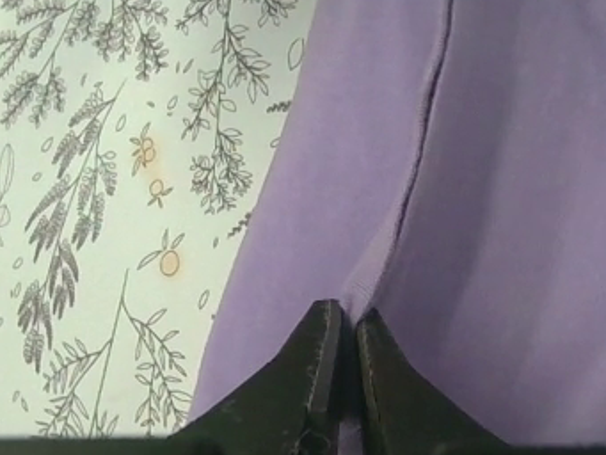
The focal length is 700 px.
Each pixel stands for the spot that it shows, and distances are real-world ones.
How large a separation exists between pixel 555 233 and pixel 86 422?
0.586 ft

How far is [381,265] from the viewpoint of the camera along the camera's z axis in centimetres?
16.7

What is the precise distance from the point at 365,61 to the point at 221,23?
0.258 ft

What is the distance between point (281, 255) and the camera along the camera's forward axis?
19.3 centimetres

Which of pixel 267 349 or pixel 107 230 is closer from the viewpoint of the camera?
pixel 267 349

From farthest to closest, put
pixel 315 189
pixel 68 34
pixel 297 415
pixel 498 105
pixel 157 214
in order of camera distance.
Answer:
pixel 68 34
pixel 157 214
pixel 315 189
pixel 498 105
pixel 297 415

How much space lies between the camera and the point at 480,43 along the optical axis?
16.9 cm

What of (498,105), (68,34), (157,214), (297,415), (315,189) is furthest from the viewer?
(68,34)

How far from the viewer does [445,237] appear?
0.553ft

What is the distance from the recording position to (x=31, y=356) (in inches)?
10.66

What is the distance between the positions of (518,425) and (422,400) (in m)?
0.091

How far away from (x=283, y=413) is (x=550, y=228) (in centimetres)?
10.4

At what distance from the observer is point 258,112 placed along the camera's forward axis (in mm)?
234

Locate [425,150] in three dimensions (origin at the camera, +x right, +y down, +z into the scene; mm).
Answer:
(30, -19, 169)

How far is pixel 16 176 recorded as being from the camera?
11.20 inches

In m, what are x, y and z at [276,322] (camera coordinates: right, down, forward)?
(-0.007, 0.026, 0.190)

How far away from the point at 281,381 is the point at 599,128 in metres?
0.109

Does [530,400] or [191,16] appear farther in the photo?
[191,16]

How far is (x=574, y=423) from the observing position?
165mm

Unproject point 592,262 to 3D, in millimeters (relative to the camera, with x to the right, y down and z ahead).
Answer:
(70, 8, 163)

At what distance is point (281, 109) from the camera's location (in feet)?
0.755

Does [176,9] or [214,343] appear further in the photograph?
[176,9]

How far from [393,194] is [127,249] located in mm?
118
